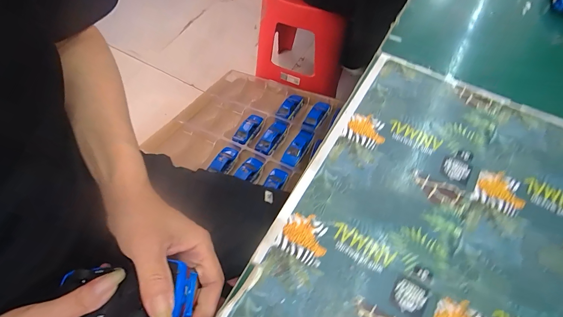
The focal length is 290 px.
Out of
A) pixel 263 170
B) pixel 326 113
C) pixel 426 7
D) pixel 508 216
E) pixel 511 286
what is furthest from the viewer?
pixel 326 113

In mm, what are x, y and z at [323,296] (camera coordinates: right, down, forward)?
(36, 116, 244)

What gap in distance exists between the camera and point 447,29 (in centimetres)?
52.1

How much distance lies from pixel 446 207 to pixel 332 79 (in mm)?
911

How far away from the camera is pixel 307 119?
89.0 cm

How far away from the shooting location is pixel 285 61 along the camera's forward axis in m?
1.432

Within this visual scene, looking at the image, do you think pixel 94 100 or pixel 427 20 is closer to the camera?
pixel 94 100

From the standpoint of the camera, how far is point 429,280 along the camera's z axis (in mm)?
247

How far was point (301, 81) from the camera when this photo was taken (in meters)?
1.057

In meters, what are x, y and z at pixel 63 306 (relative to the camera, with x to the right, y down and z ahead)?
(-0.174, 0.118, 0.237)

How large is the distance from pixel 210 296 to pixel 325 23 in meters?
0.812

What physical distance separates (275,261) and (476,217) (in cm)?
19.5

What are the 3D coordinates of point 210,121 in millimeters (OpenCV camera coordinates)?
(-232, -120, 966)

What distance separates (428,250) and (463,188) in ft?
0.254

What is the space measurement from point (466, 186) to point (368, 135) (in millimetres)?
109

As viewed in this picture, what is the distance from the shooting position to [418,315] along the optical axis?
0.775ft

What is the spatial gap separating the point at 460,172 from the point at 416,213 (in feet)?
0.226

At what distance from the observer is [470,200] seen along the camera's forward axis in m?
0.283

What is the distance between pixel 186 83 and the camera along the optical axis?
53.52 inches

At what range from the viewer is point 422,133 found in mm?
321

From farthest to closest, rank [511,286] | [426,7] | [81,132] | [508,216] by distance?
[426,7] → [81,132] → [508,216] → [511,286]

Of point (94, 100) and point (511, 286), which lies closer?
point (511, 286)

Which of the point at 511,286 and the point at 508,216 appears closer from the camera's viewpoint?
the point at 511,286
